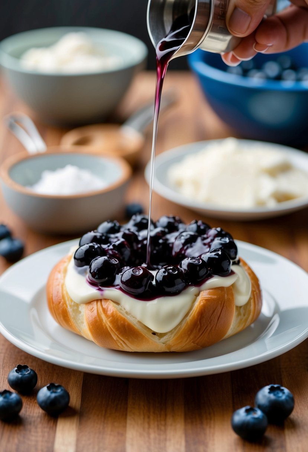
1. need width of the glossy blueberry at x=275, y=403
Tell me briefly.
Approximately 1.7 cm.
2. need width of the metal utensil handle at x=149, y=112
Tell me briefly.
Approximately 1.3 cm.
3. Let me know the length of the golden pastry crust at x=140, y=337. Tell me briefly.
I'd say 9.5 cm.
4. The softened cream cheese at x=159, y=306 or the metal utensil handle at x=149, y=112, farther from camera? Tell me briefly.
The metal utensil handle.
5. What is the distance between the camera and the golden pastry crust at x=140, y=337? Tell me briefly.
38.9 cm.
